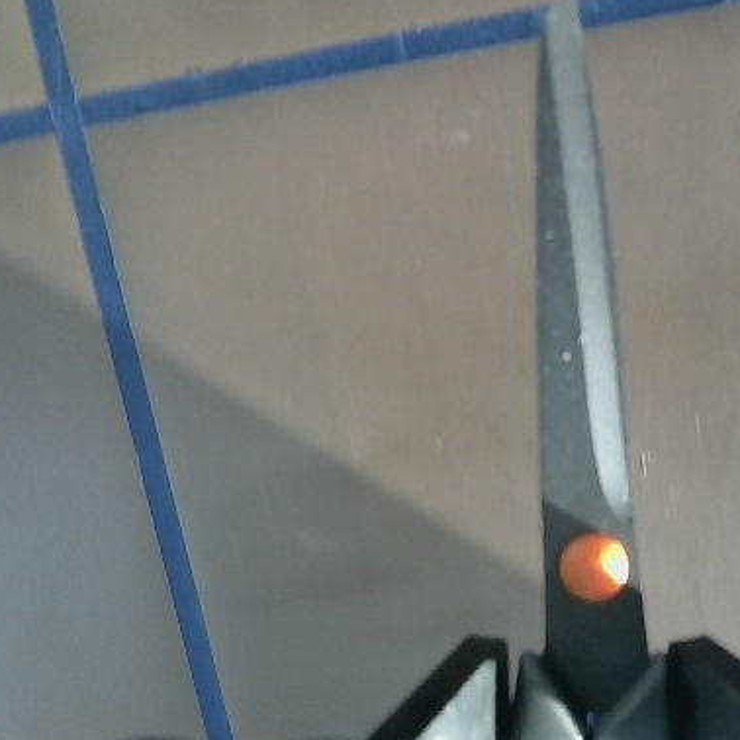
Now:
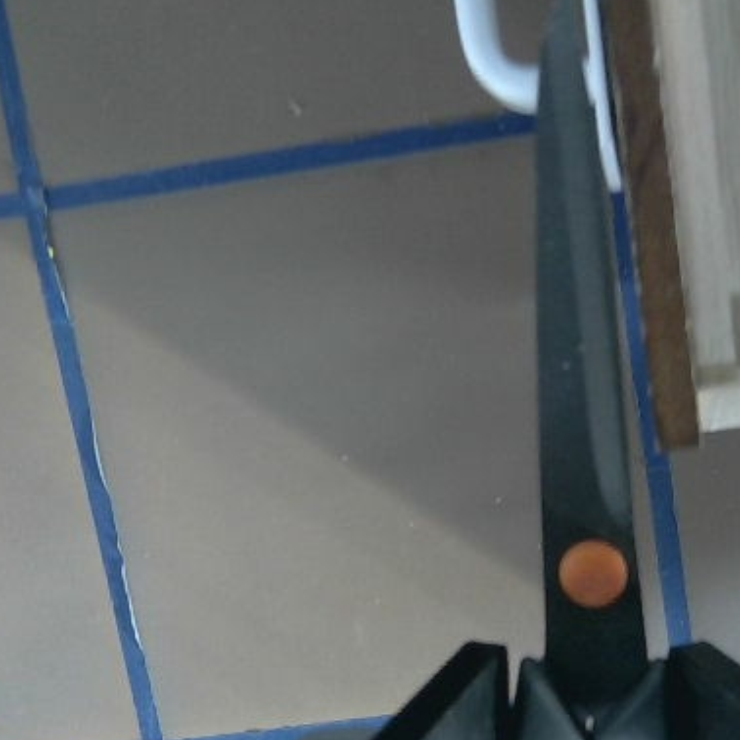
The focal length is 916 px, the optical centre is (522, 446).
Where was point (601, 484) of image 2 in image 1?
moved
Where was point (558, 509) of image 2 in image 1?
moved
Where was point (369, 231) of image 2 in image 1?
out of view
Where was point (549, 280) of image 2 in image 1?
moved
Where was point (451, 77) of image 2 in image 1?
out of view
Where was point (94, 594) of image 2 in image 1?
out of view
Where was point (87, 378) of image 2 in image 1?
out of view
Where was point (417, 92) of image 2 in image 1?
out of view
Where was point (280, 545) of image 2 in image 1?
out of view
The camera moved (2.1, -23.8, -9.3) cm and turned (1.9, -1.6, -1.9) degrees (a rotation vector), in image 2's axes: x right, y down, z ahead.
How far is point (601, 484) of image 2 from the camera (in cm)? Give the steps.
Match in image 1: it moved, so can't triangulate
Depth by eye: about 14.2 cm
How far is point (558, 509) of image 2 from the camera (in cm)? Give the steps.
Match in image 1: it moved, so can't triangulate
Depth by eye: about 14.3 cm
